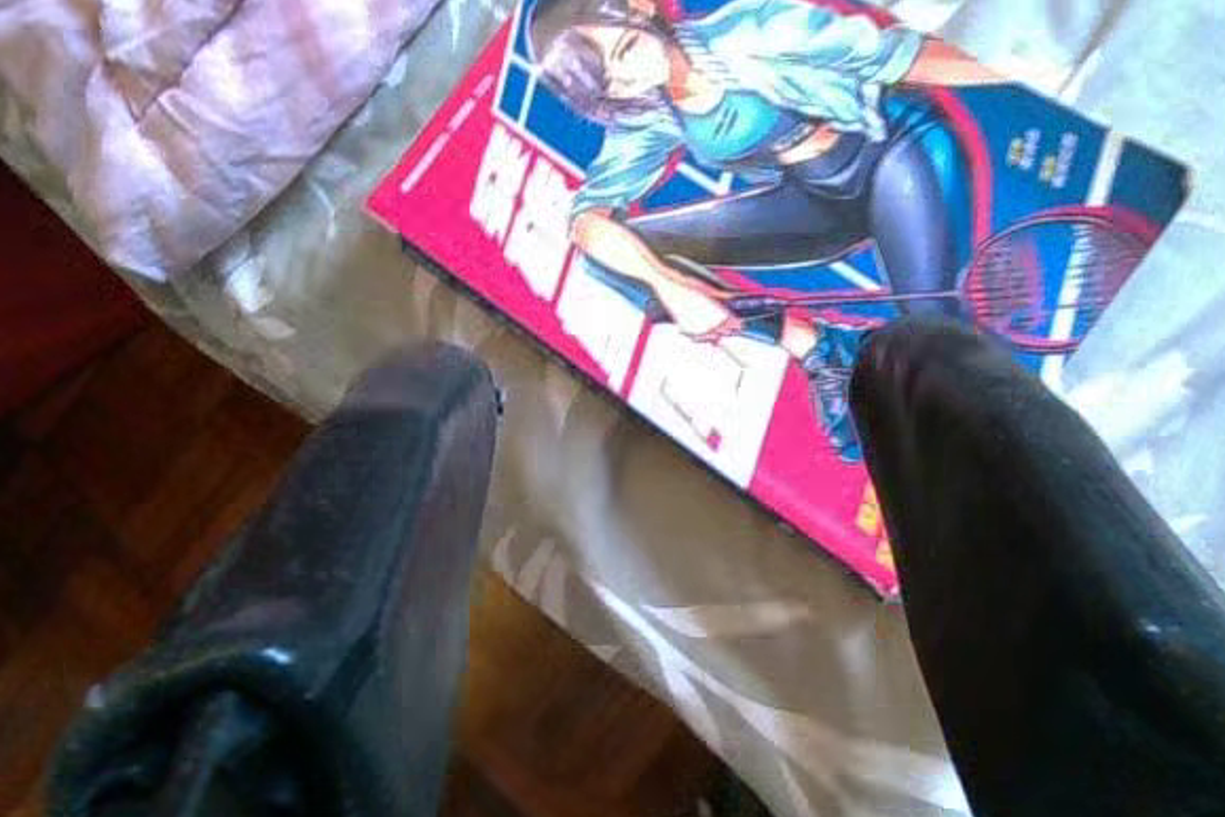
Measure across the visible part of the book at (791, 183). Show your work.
Real size ≈ 14.1 cm
Opposite edges: (629, 406), (905, 28)
Size in pixels = √((905 − 629)² + (406 − 28)²) = 468 px
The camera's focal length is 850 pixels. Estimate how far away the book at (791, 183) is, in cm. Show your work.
Depth = focal length × real size / size in pixels = 850 × 14.1 / 468 = 25.6 cm
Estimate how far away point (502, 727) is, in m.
0.694
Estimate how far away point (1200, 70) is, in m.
0.252
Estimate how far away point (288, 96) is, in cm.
28.0
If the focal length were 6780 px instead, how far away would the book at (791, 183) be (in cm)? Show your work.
Depth = focal length × real size / size in pixels = 6780 × 14.1 / 468 = 204.3 cm
